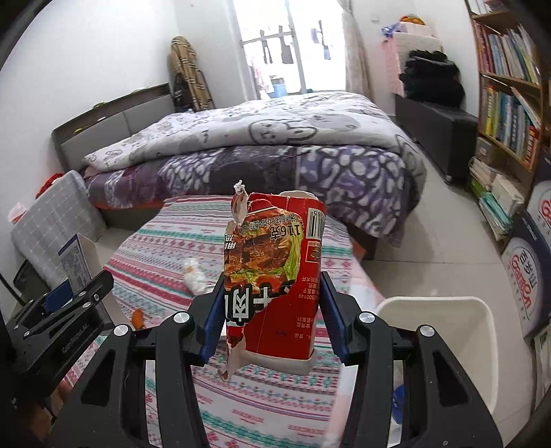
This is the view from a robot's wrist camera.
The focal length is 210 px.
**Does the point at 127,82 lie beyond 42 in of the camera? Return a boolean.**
true

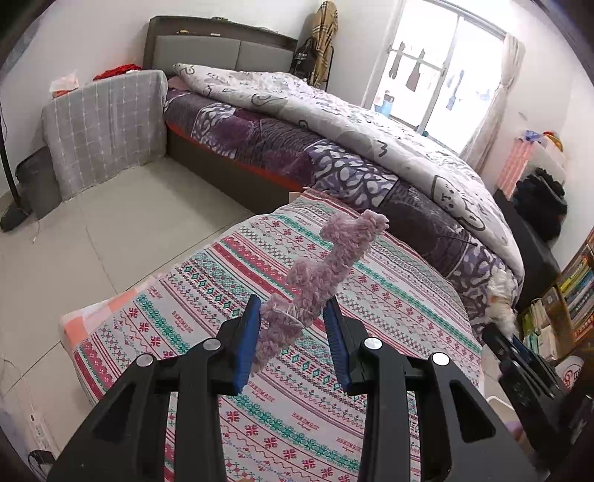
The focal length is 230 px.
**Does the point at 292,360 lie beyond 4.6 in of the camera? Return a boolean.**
true

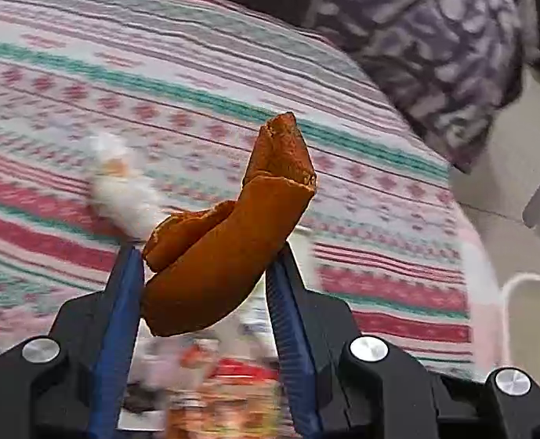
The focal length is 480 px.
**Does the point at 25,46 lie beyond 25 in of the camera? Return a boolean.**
false

